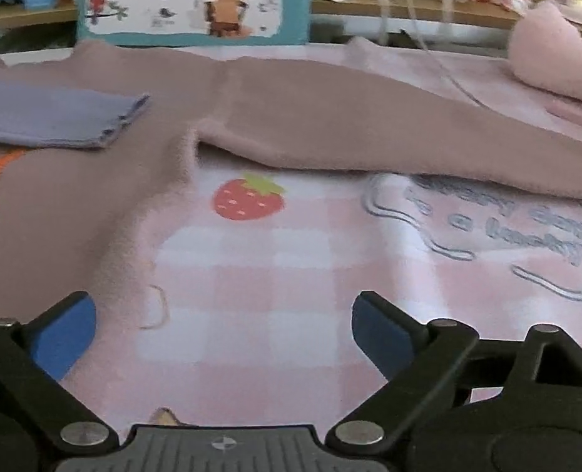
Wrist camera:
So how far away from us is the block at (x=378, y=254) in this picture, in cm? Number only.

Block not visible

